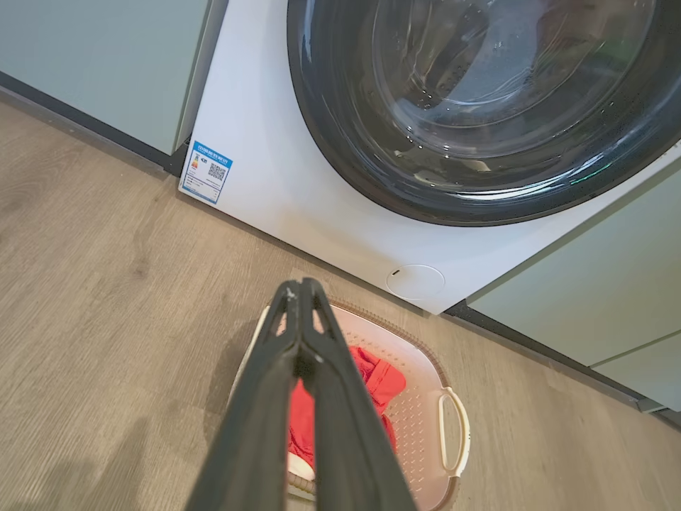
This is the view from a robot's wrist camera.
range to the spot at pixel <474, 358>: 32.9 in
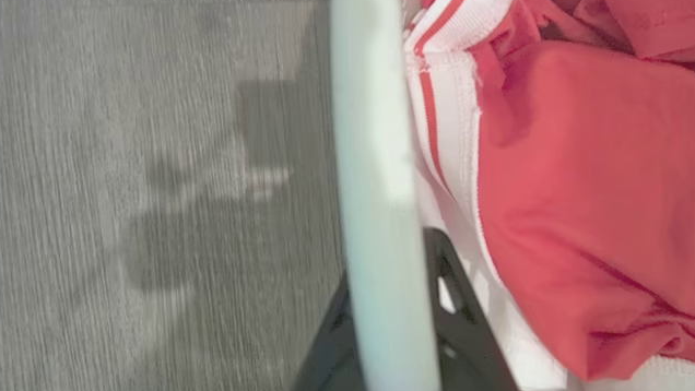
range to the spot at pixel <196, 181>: 13.7 in
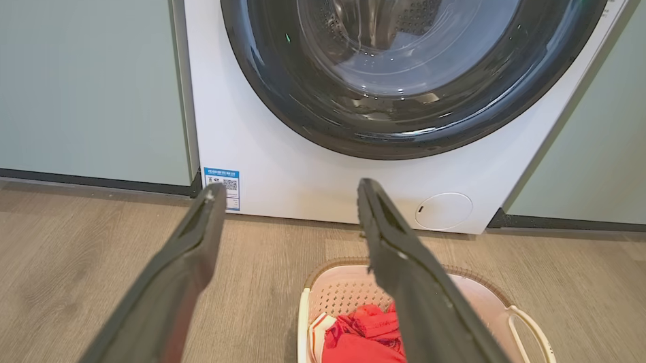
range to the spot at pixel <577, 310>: 27.3 in
